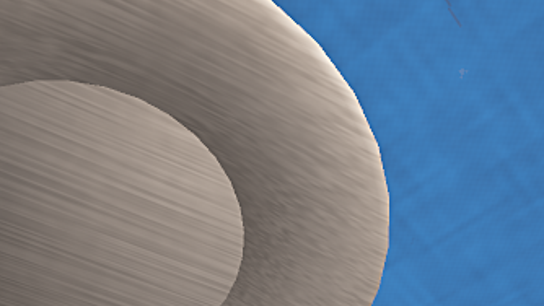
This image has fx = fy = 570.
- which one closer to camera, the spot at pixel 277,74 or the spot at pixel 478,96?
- That's the spot at pixel 277,74.
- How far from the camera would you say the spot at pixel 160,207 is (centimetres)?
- Depth: 17.5 centimeters.
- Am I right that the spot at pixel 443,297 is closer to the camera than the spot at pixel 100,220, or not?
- no
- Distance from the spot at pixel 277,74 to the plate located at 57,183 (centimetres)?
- Around 7.5 centimeters, point to point.
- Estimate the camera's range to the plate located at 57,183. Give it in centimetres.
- Estimated at 16.7 centimeters.
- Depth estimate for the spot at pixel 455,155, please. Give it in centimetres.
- 18.5 centimeters from the camera.
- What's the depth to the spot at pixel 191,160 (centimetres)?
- Roughly 16.9 centimeters.
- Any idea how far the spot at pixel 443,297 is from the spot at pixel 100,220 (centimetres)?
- My estimate is 12.5 centimeters.
